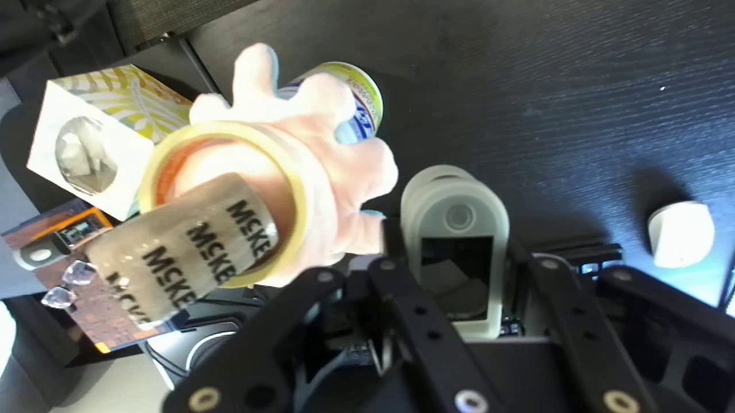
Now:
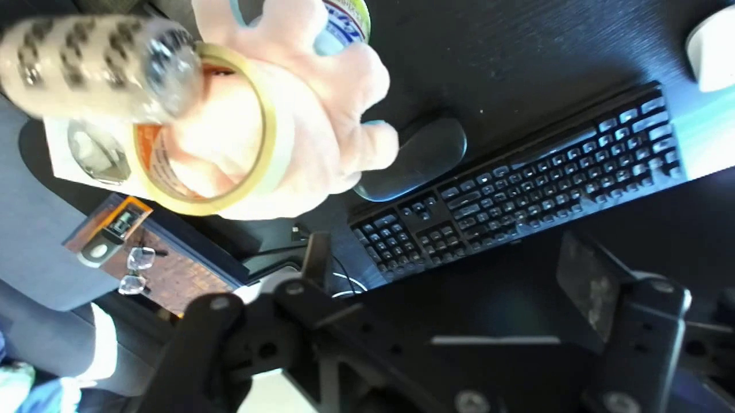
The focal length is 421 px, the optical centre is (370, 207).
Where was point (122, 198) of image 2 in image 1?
[86, 207]
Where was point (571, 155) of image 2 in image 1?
hidden
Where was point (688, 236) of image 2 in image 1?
hidden
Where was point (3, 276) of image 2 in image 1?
out of view
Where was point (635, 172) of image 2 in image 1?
hidden
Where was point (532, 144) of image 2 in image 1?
hidden
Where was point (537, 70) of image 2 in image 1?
[518, 204]
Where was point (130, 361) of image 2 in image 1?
[16, 378]
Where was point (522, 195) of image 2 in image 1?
hidden
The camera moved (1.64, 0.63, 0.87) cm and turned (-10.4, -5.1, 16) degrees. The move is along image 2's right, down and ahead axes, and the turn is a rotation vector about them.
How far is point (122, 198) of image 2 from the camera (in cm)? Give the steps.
Same point in image 1: (86, 207)
Lens distortion: small
Without the rotation = (86, 207) rotated by (10.4, 5.1, -16) degrees = (137, 203)
Disparity in x = 137 - 122 = 15 px
Pixels from centre = 137 - 370 = -233 px
Depth = (focal length · move right - pixels from centre · move ahead) / disparity = (421 · 1.64 - (-233) · 0.87) / 15 = (690.44 - (-202.71)) / 15 = 893.15 / 15 = 59.5 cm
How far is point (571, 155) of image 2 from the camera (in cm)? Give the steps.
Same point in image 1: hidden, so can't triangulate
Estimated depth ≈ 53.7 cm
